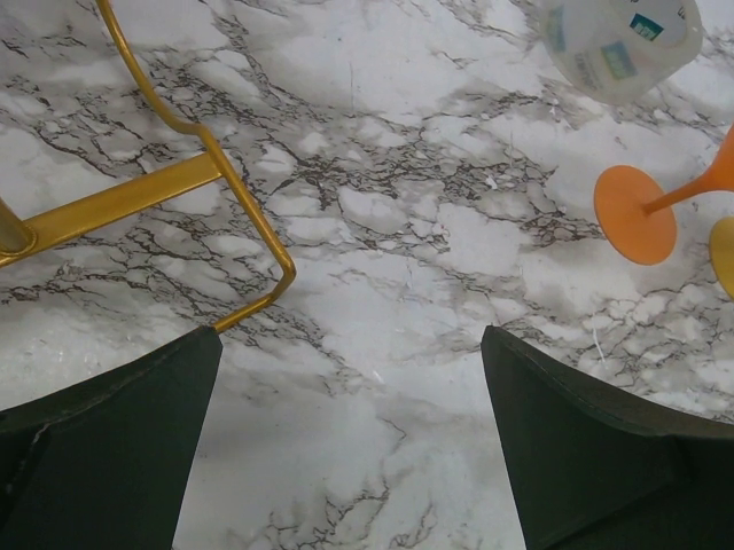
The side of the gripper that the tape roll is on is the right.
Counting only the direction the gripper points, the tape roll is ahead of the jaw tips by 23.1 cm.
